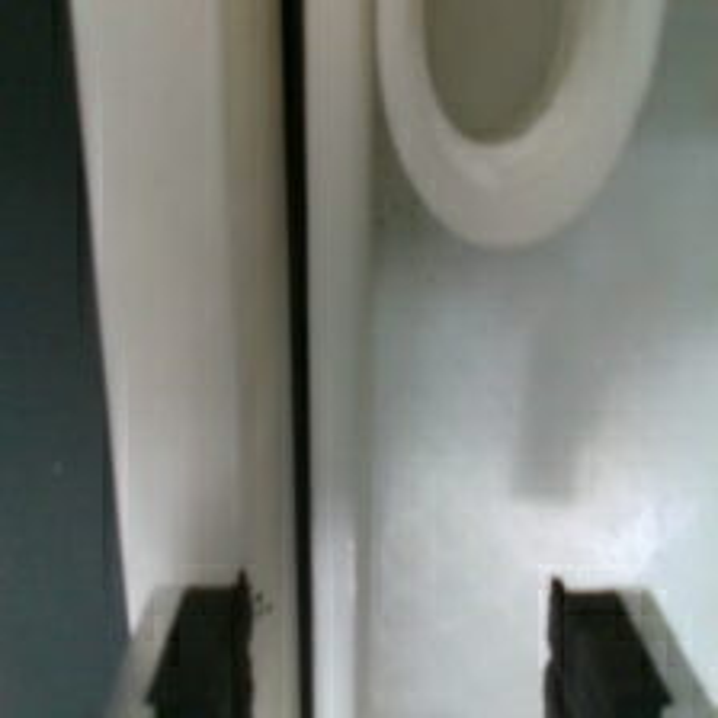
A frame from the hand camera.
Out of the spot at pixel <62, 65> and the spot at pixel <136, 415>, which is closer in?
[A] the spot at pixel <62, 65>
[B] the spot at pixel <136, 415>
B
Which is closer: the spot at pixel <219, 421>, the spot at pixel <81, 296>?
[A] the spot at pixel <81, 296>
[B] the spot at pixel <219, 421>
B
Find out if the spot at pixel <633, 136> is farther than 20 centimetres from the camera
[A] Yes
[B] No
B
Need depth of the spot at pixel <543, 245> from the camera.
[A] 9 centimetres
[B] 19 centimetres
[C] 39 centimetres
A
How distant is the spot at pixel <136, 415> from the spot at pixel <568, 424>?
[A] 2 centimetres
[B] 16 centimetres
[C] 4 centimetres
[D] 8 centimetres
D
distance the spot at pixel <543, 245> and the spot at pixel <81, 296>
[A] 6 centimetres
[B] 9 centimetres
B
